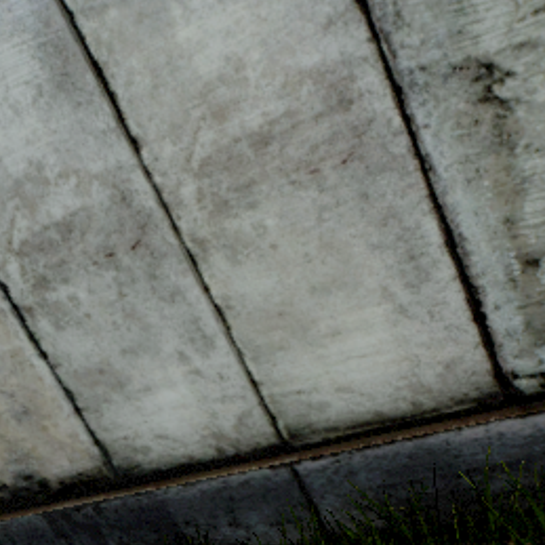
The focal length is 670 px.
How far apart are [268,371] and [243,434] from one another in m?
0.48

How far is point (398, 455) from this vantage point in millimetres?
3734

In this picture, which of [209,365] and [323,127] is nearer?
[323,127]

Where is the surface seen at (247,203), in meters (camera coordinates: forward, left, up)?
(3.34, 0.14, 0.34)

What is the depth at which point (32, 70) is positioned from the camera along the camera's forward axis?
3251mm

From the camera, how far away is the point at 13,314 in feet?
12.7

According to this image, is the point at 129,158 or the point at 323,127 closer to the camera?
the point at 323,127

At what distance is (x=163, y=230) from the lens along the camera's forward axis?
348cm

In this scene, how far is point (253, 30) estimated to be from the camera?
3007 millimetres

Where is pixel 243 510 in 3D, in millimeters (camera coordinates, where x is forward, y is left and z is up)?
(4116, 195, -1476)

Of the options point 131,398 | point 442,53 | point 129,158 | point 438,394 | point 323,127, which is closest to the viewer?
point 442,53

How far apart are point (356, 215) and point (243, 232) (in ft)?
1.85

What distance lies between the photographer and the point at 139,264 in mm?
3584

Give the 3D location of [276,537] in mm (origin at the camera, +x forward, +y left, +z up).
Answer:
(4155, -13, -1655)

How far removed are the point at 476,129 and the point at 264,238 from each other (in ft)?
3.54

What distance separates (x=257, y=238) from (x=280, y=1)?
109 cm

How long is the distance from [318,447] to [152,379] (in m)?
1.03

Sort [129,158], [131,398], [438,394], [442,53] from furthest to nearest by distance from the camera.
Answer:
[131,398]
[438,394]
[129,158]
[442,53]

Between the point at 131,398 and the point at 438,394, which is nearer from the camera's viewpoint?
the point at 438,394

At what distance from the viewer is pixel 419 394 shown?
11.8ft

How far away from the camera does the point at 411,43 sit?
2.93 meters

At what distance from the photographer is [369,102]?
10.0 ft

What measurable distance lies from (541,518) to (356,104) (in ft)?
6.90
